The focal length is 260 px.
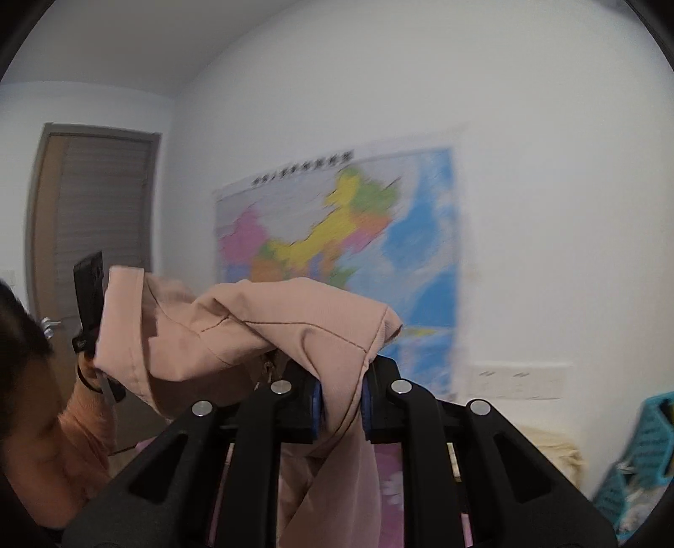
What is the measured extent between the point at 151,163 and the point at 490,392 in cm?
187.1

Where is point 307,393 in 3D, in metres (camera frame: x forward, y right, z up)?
(0.080, -0.011, -0.040)

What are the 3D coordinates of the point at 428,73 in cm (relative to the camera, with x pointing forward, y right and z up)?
(50.9, 23.7, 53.2)

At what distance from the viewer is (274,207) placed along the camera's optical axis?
741 millimetres

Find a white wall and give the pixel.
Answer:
[547,126]

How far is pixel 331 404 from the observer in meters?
0.085

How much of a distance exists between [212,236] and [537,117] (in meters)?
1.114

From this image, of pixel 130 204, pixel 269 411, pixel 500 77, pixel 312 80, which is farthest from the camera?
pixel 130 204

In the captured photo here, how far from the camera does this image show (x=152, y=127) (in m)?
1.077

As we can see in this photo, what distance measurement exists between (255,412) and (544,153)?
0.706 meters

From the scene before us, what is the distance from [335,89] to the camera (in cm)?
62.5

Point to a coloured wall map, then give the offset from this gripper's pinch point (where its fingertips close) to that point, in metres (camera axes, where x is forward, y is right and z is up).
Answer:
[345,253], offset (0.517, 0.013, 0.089)

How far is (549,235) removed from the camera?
443mm

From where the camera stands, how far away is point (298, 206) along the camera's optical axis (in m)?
0.701

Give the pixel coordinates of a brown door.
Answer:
[97, 210]

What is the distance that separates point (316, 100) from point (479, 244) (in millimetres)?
611

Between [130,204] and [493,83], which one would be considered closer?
[493,83]

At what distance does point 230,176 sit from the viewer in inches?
32.87

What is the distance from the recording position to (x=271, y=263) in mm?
759

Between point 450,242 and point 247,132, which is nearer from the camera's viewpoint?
point 450,242
